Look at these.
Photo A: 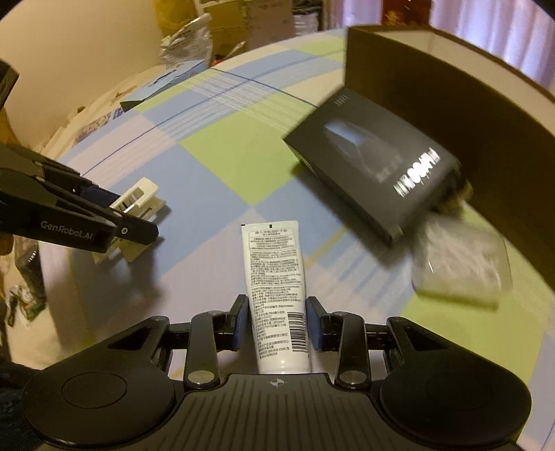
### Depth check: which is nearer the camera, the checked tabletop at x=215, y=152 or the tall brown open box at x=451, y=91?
tall brown open box

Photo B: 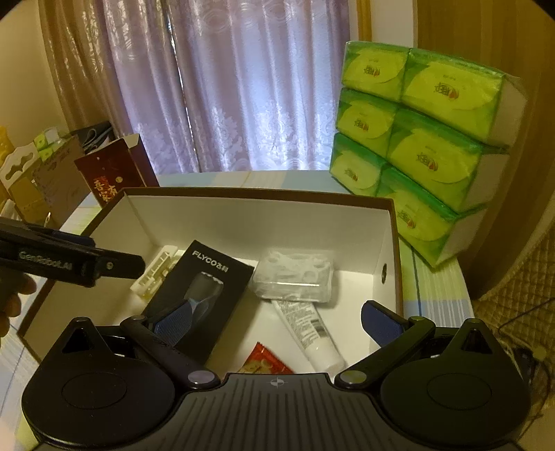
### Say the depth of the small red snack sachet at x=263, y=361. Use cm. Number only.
23.4

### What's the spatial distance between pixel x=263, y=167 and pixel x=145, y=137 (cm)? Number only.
75.7

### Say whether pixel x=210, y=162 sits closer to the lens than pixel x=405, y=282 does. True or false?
False

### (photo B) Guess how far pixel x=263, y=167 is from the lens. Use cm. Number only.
146.5

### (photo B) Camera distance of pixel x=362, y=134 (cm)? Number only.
35.6

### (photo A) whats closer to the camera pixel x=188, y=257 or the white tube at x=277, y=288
white tube at x=277, y=288

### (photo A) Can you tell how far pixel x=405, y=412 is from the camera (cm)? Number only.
4.1

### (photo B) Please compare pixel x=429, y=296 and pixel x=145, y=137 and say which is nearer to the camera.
pixel x=429, y=296

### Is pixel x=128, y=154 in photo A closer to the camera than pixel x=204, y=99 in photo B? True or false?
True

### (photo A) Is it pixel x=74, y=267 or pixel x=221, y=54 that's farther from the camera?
pixel x=221, y=54

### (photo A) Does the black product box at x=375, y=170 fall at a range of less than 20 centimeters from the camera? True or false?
True

